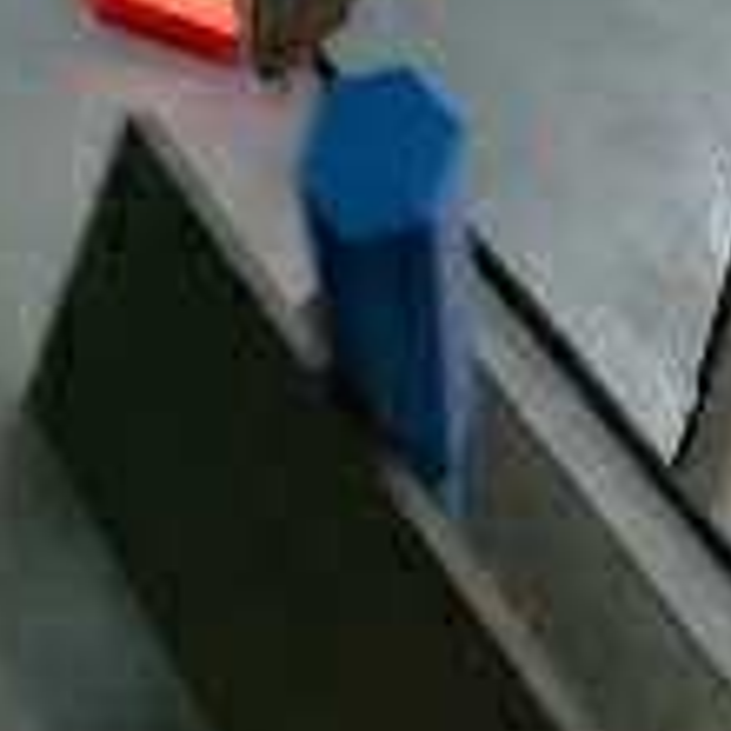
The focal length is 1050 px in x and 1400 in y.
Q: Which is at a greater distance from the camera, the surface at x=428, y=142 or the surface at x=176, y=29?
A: The surface at x=176, y=29
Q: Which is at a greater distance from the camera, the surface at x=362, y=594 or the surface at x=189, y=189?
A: The surface at x=189, y=189
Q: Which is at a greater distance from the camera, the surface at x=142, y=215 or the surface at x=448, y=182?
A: The surface at x=142, y=215
